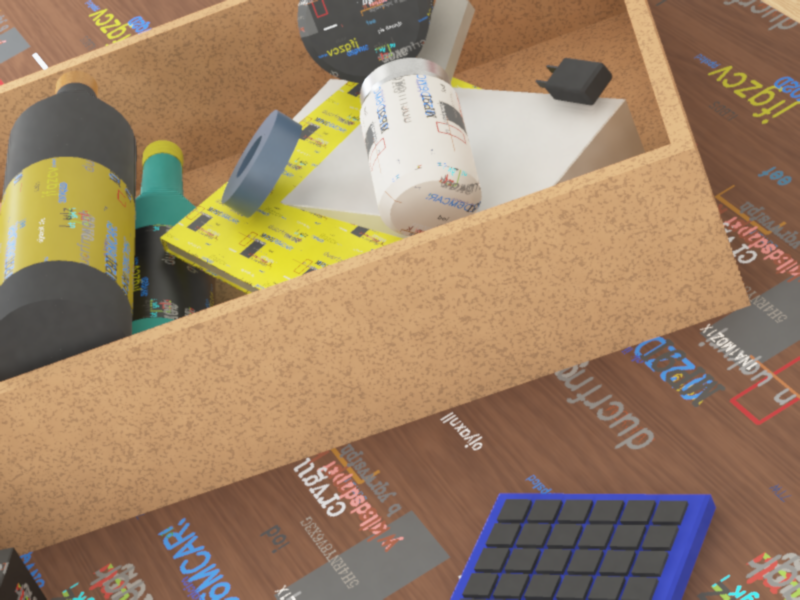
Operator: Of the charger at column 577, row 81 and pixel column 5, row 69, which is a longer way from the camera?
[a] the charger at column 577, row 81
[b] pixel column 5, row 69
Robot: b
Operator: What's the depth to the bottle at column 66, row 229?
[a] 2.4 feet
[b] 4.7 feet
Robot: b
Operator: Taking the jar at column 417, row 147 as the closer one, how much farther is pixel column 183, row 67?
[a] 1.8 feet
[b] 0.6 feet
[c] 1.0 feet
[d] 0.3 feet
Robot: c
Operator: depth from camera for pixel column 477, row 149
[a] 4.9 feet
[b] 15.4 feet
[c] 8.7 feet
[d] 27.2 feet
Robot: a
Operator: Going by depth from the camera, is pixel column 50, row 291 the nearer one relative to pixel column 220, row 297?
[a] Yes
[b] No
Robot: a
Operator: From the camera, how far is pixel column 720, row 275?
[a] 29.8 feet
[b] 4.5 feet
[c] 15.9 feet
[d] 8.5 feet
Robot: b
